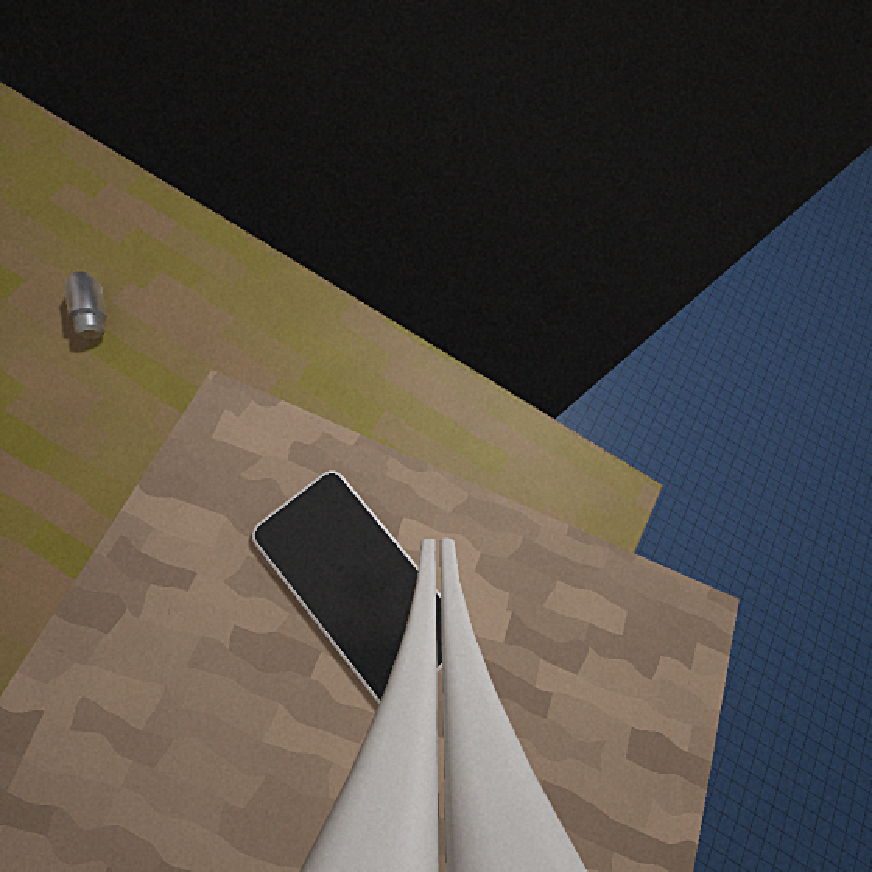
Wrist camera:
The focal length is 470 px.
fingers to the plug forward along the approach axis (metres) = 0.245
fingertips → the phone (metres) = 0.218
fingertip approach offset of the spot at (192, 497) (metres) = 0.165
claw tip to the spot at (239, 523) distance (metres) = 0.248
remaining fingertip advance to the spot at (405, 411) (metres) = 0.230
left or right from the gripper to the plug = left
hand lateral shift for the spot at (192, 497) (metres) = left by 0.162
